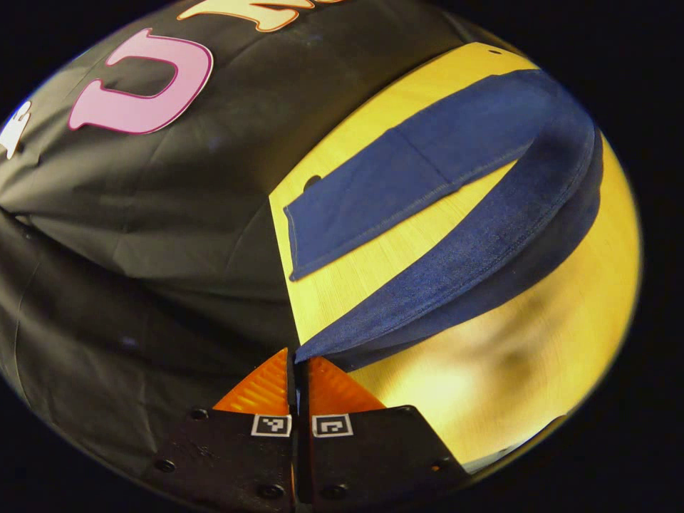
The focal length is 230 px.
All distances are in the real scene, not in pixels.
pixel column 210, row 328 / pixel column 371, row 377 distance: 26.3 in
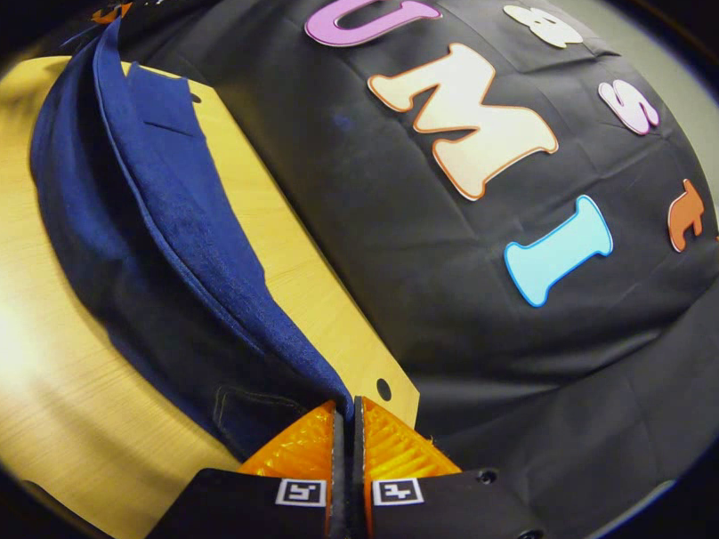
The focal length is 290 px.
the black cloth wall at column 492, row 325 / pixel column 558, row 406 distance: 17.2 in
